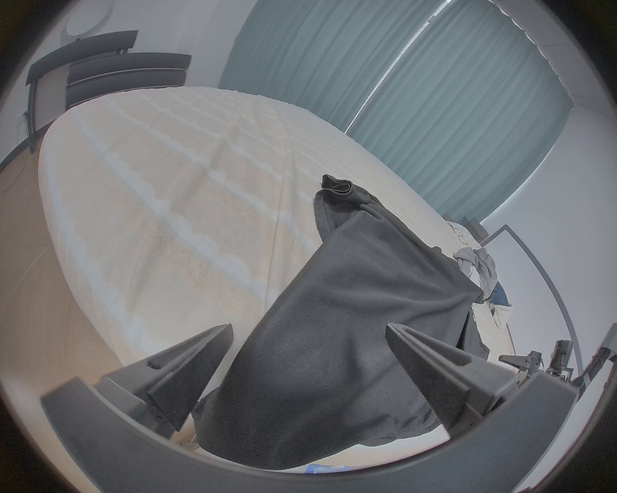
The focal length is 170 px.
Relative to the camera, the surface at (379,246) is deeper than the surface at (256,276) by 9.7 centimeters.
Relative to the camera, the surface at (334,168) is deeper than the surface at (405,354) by 29.6 centimeters.
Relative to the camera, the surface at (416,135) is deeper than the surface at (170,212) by 102.1 centimeters.
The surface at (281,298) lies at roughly 10.8 centimeters from the camera.
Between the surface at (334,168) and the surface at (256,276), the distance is 33.0 centimeters.
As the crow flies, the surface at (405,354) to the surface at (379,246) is 17.1 centimeters.
